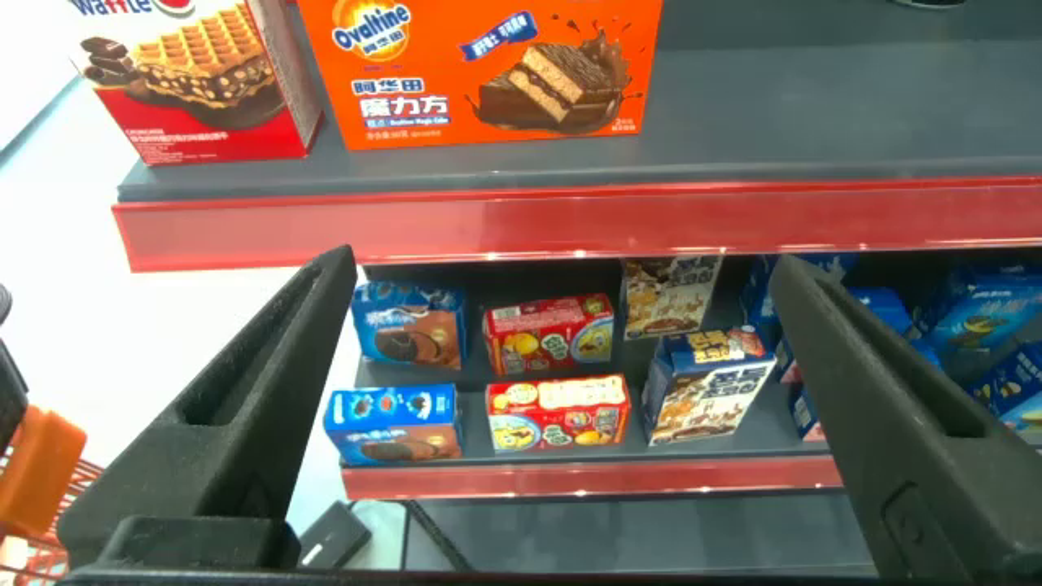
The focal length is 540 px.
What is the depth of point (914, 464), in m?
0.081
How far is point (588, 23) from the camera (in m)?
0.253
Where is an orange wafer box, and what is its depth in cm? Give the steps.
Pixel: (489, 74)
Edge pixels: (323, 74), (650, 74)
Size in pixels = 650 − 323 = 327 px
Actual size ≈ 16.3 cm
Depth = focal length × actual size ÷ size in pixels = 540 × 16.3 ÷ 327 = 26.9 cm
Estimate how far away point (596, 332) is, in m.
0.609
